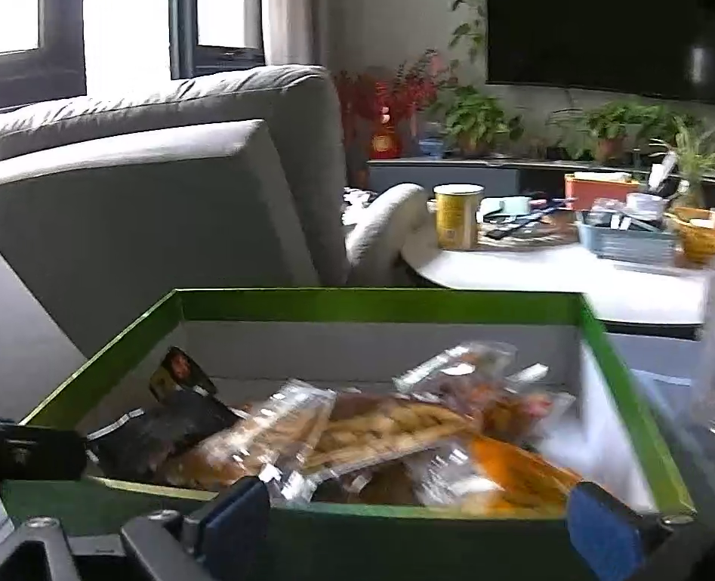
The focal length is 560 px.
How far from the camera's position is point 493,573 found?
156 mm

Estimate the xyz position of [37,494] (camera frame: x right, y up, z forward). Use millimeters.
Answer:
(-127, -74, 182)

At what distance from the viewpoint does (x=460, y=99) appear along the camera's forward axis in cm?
231.4

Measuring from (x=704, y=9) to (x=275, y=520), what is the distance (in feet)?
8.763

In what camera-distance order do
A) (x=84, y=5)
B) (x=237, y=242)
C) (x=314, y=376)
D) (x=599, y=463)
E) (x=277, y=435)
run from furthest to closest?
(x=84, y=5), (x=237, y=242), (x=314, y=376), (x=599, y=463), (x=277, y=435)

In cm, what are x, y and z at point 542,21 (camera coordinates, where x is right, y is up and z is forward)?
(77.3, 120.8, 218.2)

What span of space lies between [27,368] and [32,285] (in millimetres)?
446

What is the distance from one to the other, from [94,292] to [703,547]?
0.891 m

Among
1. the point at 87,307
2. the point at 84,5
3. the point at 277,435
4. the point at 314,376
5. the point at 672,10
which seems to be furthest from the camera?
the point at 672,10

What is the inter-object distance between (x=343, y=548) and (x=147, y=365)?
8.07 inches

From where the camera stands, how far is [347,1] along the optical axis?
241.3 centimetres

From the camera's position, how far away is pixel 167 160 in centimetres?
59.4

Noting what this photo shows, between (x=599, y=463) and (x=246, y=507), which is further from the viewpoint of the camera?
(x=599, y=463)

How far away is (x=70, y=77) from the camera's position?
131.0cm

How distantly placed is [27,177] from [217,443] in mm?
624

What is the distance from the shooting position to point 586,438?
281 mm

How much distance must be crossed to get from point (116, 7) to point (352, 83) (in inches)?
47.59

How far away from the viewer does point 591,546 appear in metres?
0.098

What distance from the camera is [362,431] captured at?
21.0 cm

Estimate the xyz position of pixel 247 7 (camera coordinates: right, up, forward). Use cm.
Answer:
(-50.3, 123.8, 220.8)

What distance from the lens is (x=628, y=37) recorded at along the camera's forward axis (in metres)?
2.080

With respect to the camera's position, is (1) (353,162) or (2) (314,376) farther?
(1) (353,162)

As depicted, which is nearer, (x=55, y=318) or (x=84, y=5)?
(x=55, y=318)
